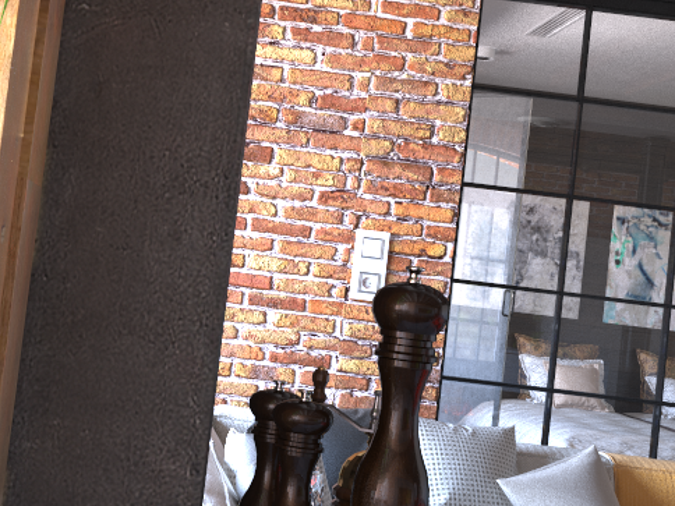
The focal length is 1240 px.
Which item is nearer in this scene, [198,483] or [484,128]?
[198,483]

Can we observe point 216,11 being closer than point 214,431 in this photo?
Yes

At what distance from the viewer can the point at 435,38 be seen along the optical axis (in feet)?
15.3

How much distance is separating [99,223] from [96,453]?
0.17m

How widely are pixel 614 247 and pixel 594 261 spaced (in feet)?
0.31

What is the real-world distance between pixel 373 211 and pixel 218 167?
3.68m

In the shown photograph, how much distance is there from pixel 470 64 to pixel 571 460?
4.84ft

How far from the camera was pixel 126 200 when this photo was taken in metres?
0.92

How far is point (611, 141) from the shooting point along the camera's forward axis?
4944 mm

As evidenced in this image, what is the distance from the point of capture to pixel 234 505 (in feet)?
8.93

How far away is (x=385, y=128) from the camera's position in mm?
4615

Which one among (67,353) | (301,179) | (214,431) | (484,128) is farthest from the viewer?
(484,128)

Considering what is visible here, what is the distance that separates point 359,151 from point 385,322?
3683 millimetres

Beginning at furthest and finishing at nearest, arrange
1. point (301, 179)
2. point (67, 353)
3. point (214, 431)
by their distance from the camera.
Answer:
1. point (301, 179)
2. point (214, 431)
3. point (67, 353)

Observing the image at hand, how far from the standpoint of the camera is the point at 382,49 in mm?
4619

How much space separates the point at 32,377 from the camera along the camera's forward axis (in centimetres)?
91

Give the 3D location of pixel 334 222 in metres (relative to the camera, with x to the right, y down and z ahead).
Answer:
(-0.02, -0.11, 4.58)

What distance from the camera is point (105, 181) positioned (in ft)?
3.01

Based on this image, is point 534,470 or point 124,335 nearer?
point 124,335

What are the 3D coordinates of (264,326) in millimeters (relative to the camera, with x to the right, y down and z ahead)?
(-270, 271, 4546)

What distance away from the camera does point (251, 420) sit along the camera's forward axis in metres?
4.22

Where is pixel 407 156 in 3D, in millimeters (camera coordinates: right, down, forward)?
(257, -357, 4627)

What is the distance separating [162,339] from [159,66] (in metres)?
0.21
